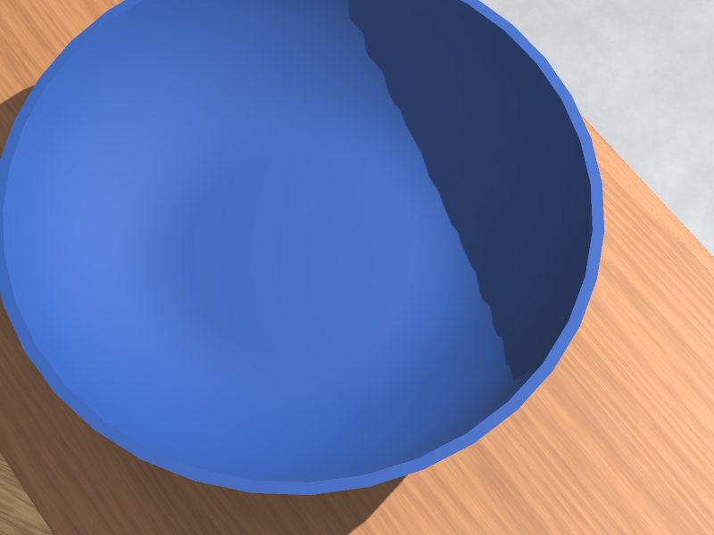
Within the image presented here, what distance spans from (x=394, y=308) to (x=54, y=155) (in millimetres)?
100

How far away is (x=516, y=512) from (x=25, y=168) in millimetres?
155

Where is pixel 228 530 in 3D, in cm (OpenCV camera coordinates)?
(-3.3, 6.7, 35.5)

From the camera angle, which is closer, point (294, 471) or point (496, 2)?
point (294, 471)

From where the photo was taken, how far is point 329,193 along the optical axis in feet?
1.283

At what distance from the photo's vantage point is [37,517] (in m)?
0.958

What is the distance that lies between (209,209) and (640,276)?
0.121 metres

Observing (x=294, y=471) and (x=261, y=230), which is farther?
(x=261, y=230)

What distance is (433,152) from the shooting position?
0.394 m

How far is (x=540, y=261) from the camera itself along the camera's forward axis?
1.200 feet

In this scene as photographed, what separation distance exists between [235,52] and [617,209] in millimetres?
117

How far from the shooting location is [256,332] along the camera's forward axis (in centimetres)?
37.3

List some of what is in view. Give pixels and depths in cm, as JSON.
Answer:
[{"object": "bowl", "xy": [298, 234], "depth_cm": 38.6}]

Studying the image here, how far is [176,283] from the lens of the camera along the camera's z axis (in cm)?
37.9

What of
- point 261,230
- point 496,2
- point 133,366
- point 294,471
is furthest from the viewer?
point 496,2

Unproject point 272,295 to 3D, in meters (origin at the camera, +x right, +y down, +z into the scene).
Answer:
(-0.023, 0.008, 0.378)

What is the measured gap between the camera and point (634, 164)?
1.852m

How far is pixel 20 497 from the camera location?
964 mm
